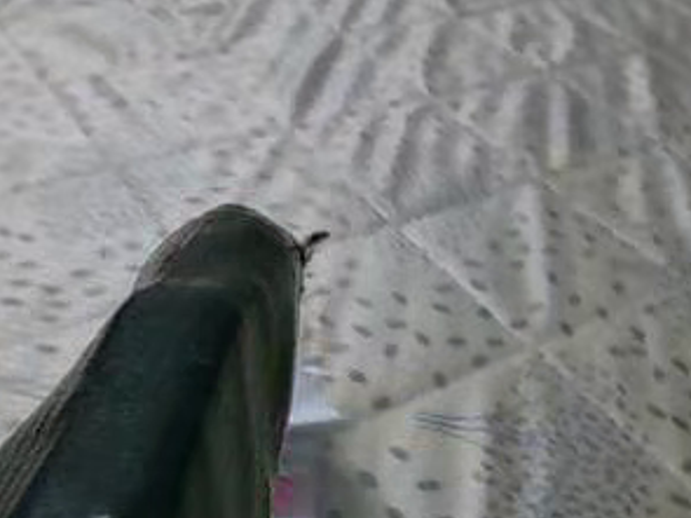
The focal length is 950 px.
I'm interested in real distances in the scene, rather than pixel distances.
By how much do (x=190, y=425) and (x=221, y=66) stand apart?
1.754 feet

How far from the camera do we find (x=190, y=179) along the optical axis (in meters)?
0.481

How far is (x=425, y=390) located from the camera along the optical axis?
374 mm

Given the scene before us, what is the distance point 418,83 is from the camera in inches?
22.99

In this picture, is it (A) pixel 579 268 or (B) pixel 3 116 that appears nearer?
(A) pixel 579 268

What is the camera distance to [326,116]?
54.0 centimetres

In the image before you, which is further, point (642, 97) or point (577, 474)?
point (642, 97)

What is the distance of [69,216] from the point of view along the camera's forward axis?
17.71 inches

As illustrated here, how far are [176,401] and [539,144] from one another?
1.613ft

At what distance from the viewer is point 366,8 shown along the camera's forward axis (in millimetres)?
664

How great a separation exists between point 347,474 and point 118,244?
0.532 feet

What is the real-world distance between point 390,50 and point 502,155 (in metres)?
0.136

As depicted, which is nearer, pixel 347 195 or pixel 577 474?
pixel 577 474

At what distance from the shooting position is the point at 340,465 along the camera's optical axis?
1.127 ft

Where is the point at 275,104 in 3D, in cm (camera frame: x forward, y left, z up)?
(54.8, 3.9, 8.9)

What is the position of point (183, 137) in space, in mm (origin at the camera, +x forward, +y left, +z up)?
(513, 84, 65)

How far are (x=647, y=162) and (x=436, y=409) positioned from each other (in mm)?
240

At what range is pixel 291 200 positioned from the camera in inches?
18.57

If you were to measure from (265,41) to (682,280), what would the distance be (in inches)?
12.18

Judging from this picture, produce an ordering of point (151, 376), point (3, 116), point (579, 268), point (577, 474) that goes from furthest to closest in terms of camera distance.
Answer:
1. point (3, 116)
2. point (579, 268)
3. point (577, 474)
4. point (151, 376)

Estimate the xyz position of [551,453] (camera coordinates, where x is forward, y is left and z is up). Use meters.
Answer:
(0.351, -0.077, -0.072)

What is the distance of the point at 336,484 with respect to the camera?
0.337m

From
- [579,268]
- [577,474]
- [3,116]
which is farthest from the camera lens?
[3,116]
